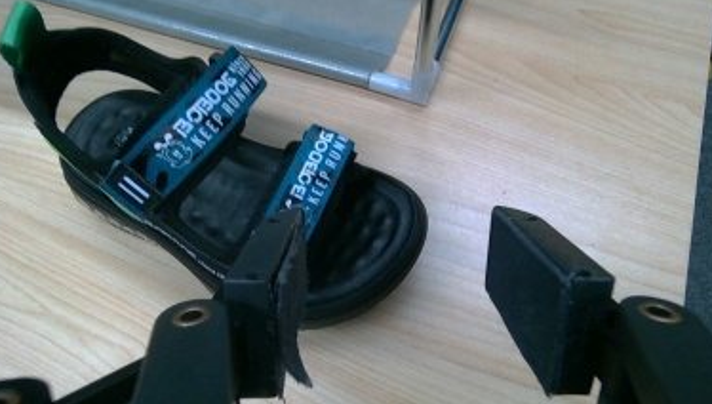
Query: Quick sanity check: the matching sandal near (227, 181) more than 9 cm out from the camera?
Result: Yep.
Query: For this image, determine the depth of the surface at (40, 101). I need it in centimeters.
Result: About 16.4 cm.
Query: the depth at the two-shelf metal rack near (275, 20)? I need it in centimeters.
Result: About 27.6 cm.
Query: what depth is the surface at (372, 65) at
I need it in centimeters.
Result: About 25.2 cm.
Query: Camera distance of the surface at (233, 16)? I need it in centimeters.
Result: About 27.9 cm.
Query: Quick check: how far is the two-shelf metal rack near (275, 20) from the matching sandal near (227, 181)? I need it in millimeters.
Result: About 135 mm.
